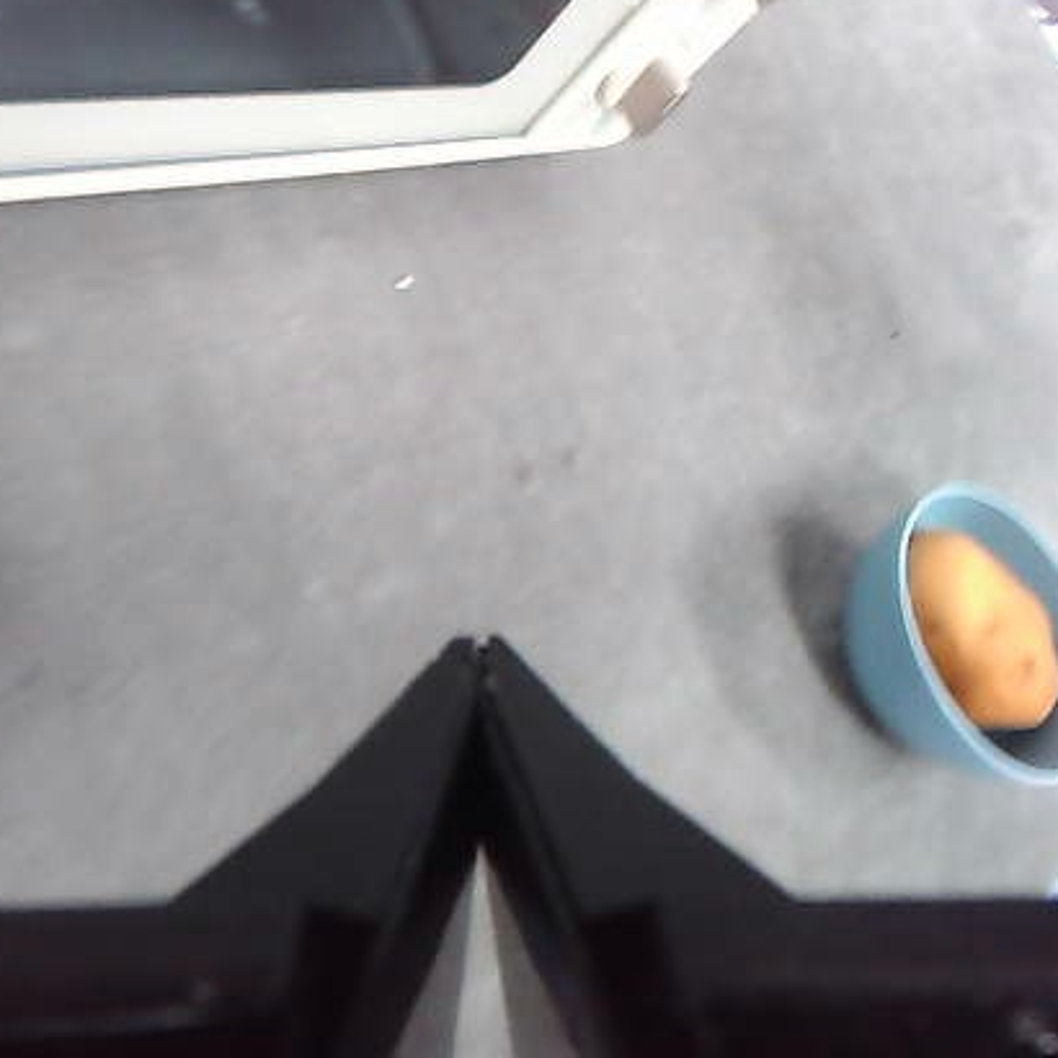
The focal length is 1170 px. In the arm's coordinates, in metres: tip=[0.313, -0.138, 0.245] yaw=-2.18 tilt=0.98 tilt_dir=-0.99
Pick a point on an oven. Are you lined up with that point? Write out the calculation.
Oven: at (150, 107)
Spot straight below the gripper: (38, 963)
Offset right in the image ~ -0.022 m (measured parallel to the ground, though from here the point appears right of the landing spot)
Offset up in the image ~ 0.224 m
Image right, in the arm's axes = (cos(yaw), sin(yaw)) = (cos(-2.18), sin(-2.18)) = (-0.572, -0.820)
Image up, in the arm's axes = (-sin(yaw), cos(yaw)) = (0.820, -0.572)
Move = offset right * image right + offset up * image up = -0.022 * (-0.572, -0.820) + 0.224 * (0.820, -0.572) = (0.196, -0.110) m
Target = tip + move = (0.313, -0.138) + (0.196, -0.110) = (0.509, -0.248) m
Distance to move = sqrt(0.196**2 + (-0.110)**2) = 0.225 m
Lined up (within 0.02 m)? 0.225 >= 0.02, so no
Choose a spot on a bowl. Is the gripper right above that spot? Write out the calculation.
Bowl: at (883, 623)
Spot straight below the gripper: (38, 963)
Offset right in the image ~ 0.285 m
Offset up in the image ~ 0.131 m
Image right, in the arm's axes = (cos(yaw), sin(yaw)) = (cos(-2.18), sin(-2.18)) = (-0.572, -0.820)
Image up, in the arm's axes = (-sin(yaw), cos(yaw)) = (0.820, -0.572)
Move = offset right * image right + offset up * image up = 0.285 * (-0.572, -0.820) + 0.131 * (0.820, -0.572) = (-0.056, -0.309) m
Target = tip + move = (0.313, -0.138) + (-0.056, -0.309) = (0.257, -0.447) m
Distance to move = sqrt((-0.056)**2 + (-0.309)**2) = 0.314 m
Lined up (within 0.02 m)? 0.314 >= 0.02, so no
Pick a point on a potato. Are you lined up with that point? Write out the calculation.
Potato: at (987, 628)
Spot straight below the gripper: (38, 963)
Offset right in the image ~ 0.325 m
Offset up in the image ~ 0.130 m
Image right, in the arm's axes = (cos(yaw), sin(yaw)) = (cos(-2.18), sin(-2.18)) = (-0.572, -0.820)
Image up, in the arm's axes = (-sin(yaw), cos(yaw)) = (0.820, -0.572)
Move = offset right * image right + offset up * image up = 0.325 * (-0.572, -0.820) + 0.130 * (0.820, -0.572) = (-0.079, -0.341) m
Target = tip + move = (0.313, -0.138) + (-0.079, -0.341) = (0.234, -0.479) m
Distance to move = sqrt((-0.079)**2 + (-0.341)**2) = 0.350 m
Lined up (within 0.02 m)? 0.350 >= 0.02, so no
